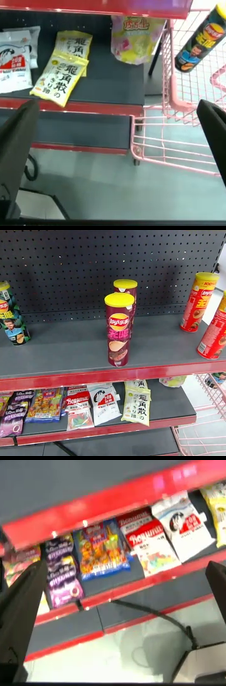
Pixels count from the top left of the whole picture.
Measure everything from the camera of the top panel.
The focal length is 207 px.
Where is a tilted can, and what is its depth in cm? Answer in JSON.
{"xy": [203, 37], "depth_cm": 49.9}
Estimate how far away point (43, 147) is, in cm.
105.2
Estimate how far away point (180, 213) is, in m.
1.023
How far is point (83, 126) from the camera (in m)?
1.053
